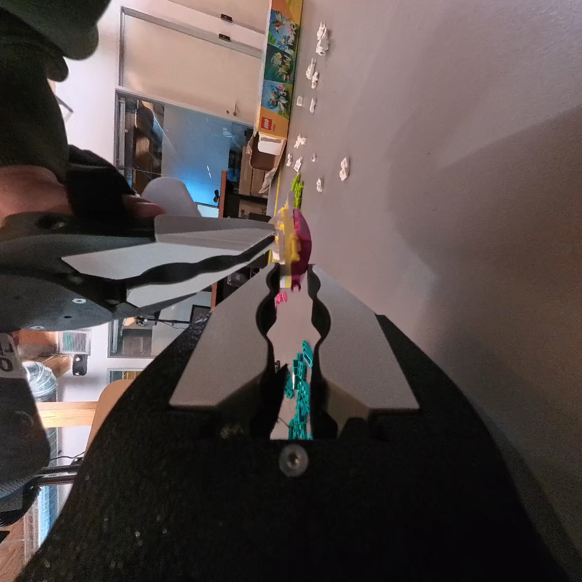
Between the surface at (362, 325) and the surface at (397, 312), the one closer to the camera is the surface at (362, 325).
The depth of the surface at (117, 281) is 15.4 cm.
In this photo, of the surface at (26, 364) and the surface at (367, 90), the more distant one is the surface at (26, 364).
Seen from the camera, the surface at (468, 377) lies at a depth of 9.0 cm.
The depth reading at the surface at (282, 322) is 38.9 cm.
